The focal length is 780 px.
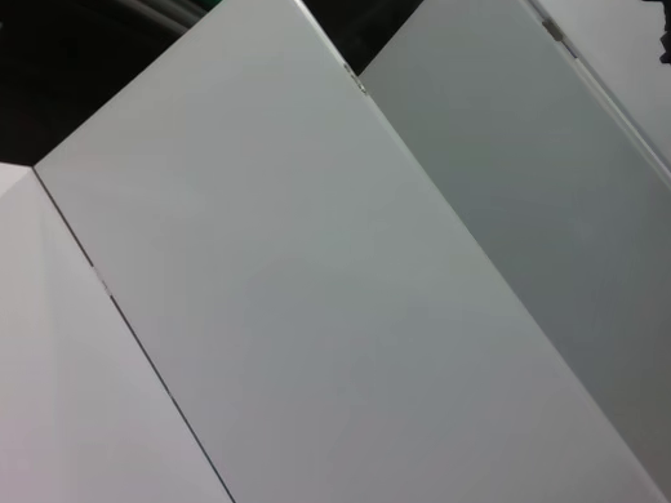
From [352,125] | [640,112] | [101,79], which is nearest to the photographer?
[352,125]

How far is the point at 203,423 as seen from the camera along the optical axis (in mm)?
862

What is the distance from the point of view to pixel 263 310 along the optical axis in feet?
2.798

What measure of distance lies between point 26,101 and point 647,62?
97.15 inches

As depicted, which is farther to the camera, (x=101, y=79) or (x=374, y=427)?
(x=101, y=79)

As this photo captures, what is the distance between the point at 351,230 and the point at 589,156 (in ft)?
1.855

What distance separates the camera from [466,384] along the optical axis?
31.79 inches

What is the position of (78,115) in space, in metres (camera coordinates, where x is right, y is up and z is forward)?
(-1.084, 0.574, 3.293)

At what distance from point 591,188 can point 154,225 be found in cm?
70.2

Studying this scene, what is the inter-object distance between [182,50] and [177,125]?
0.085 metres

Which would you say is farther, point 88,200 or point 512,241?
point 512,241

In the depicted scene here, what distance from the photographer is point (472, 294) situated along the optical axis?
0.810 meters

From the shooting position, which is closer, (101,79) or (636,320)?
(636,320)

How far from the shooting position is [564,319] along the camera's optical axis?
1260 mm

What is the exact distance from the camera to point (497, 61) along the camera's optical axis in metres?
1.304

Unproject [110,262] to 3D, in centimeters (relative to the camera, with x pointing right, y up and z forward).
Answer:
(-25.6, -1.2, 89.2)

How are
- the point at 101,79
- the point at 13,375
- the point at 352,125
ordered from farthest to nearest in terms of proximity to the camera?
the point at 101,79
the point at 352,125
the point at 13,375

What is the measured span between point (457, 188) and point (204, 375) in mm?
648

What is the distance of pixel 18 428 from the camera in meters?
0.667

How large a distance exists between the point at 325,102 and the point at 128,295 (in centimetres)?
31.1

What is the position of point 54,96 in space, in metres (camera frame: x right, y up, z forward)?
(-1.119, 0.621, 3.118)

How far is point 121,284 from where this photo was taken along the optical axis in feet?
2.915

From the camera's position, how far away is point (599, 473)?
786 mm
